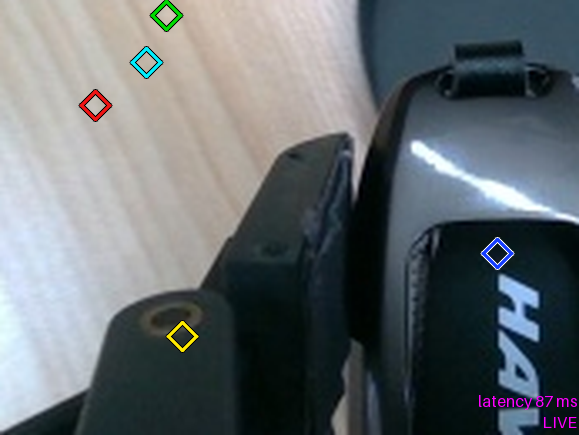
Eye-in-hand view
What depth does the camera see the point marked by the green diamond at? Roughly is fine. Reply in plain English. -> Maybe 218 millimeters.
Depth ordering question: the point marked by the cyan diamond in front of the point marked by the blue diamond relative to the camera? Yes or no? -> No
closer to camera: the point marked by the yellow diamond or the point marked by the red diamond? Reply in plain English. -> It's the point marked by the yellow diamond.
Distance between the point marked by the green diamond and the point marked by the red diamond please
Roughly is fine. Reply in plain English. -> I get 33 millimeters.
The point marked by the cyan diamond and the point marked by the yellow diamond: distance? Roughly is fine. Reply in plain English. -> Roughly 161 millimeters in a straight line.
